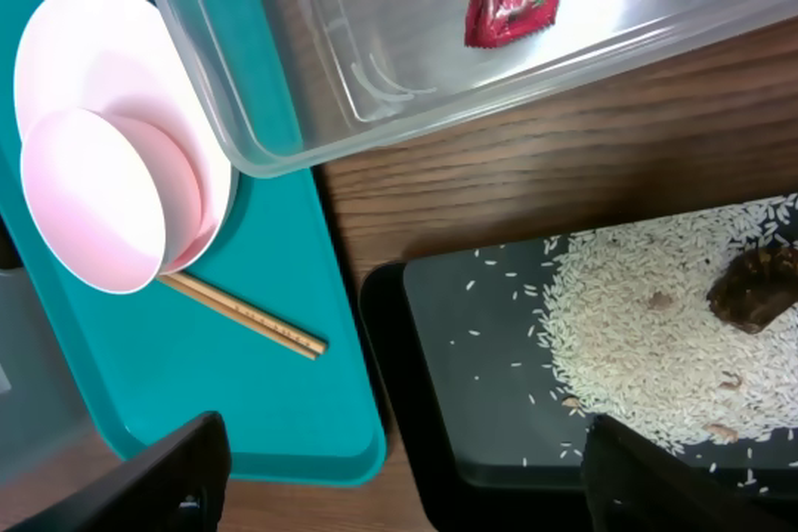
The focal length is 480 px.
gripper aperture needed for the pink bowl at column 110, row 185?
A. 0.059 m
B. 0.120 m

B. 0.120 m

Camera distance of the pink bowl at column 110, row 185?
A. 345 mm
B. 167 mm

A. 345 mm

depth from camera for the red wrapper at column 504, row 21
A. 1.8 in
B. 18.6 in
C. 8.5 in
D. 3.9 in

C. 8.5 in

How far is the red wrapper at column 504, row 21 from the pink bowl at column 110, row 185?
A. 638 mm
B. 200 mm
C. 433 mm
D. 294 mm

D. 294 mm

